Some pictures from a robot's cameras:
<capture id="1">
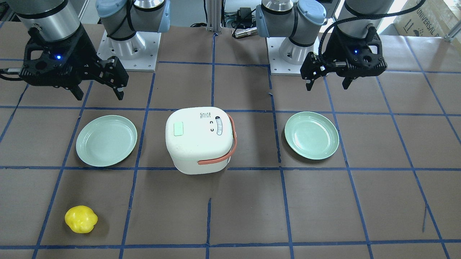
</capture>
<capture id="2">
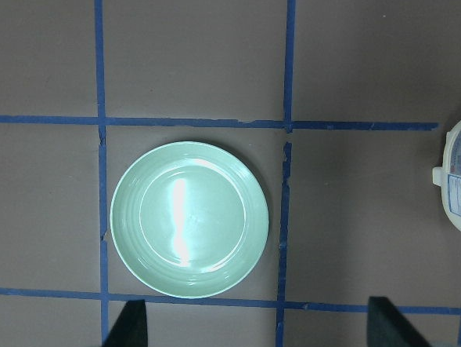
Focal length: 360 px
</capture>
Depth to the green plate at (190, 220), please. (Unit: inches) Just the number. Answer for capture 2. 19.1
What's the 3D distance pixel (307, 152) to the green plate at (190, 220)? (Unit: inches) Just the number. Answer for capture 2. 7.0
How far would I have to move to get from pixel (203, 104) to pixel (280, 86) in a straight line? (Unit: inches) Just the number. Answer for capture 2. 4.0
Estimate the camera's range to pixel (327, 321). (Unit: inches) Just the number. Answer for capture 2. 19.7
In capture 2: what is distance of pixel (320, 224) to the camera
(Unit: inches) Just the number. 19.0
